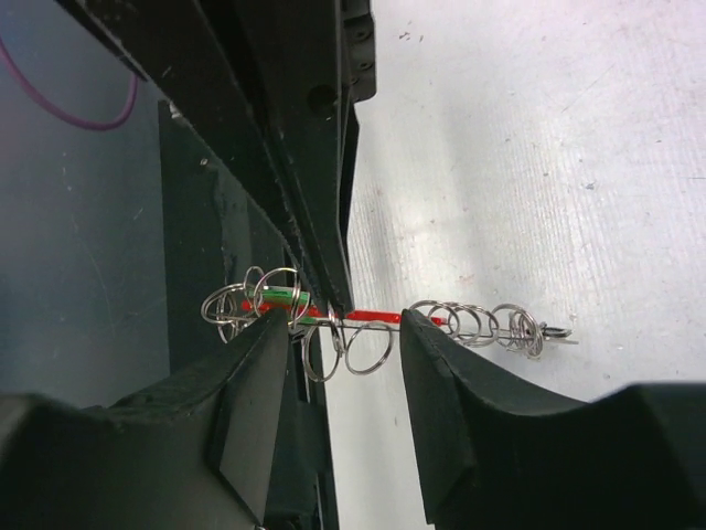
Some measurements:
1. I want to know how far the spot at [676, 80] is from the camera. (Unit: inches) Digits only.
11.7
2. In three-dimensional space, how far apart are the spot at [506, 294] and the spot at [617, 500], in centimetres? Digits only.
29.7
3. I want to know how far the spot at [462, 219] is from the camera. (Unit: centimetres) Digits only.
33.6
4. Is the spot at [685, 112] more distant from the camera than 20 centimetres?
Yes
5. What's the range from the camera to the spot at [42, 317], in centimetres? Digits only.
48.5
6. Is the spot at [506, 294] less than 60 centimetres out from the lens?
Yes
